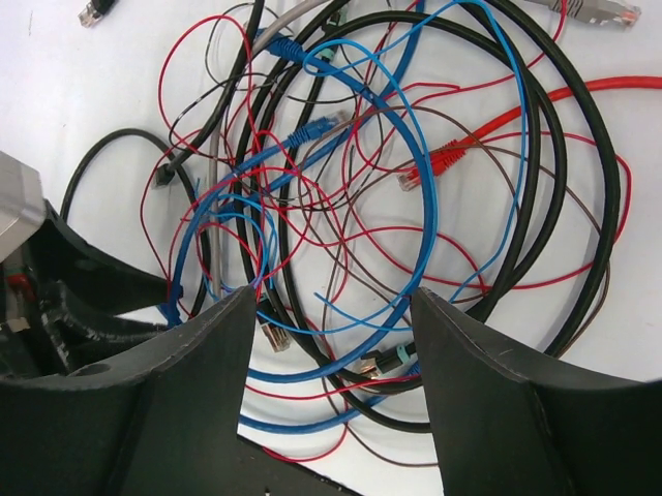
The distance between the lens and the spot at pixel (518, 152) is 23.6 centimetres.
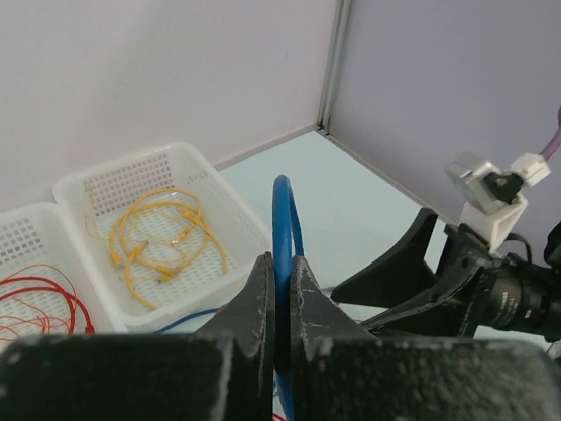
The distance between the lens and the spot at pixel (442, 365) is 3.2 centimetres.
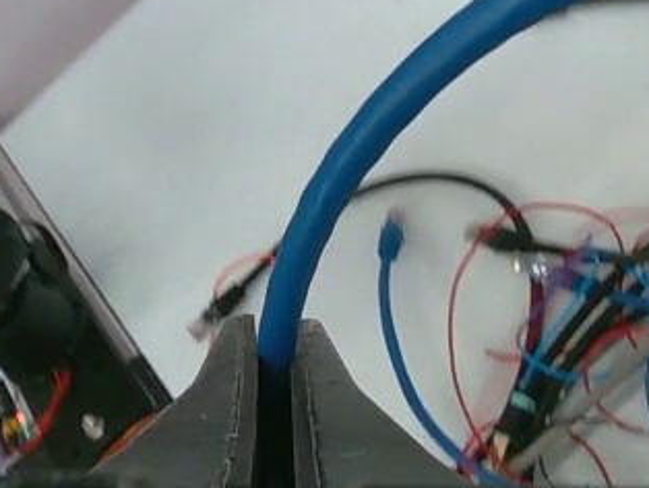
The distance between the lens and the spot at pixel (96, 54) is 71.8 centimetres.
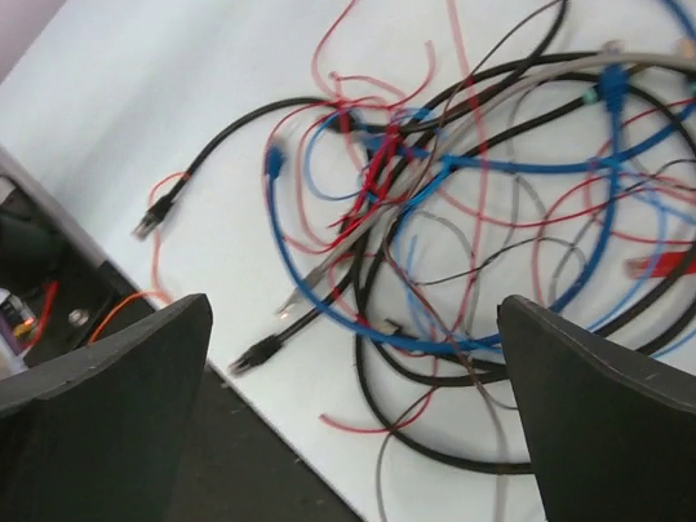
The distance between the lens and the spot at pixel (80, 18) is 57.6 centimetres.
